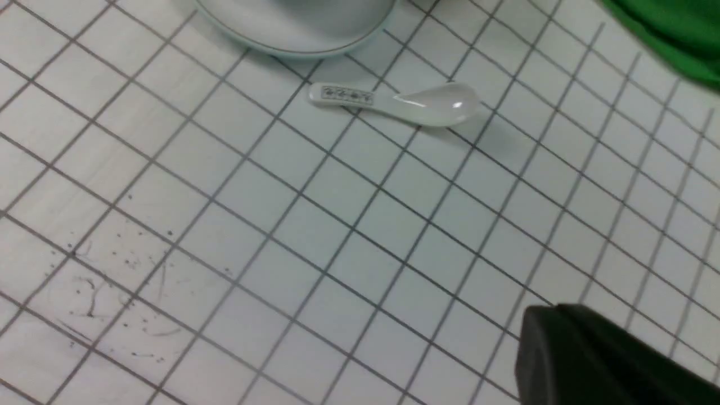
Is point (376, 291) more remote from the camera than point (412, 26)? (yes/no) no
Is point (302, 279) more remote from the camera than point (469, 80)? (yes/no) no
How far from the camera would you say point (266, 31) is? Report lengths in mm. 374
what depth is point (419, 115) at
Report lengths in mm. 395
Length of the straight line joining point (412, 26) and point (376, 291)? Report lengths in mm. 219
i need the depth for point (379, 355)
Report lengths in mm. 354
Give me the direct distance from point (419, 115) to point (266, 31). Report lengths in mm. 129
